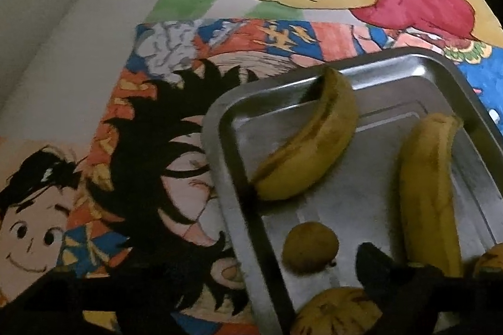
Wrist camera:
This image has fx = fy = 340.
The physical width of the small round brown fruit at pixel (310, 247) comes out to 3.1 cm.
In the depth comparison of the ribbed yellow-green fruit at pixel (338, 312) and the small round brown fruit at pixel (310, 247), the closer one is the ribbed yellow-green fruit.
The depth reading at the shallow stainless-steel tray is 21.2 cm.
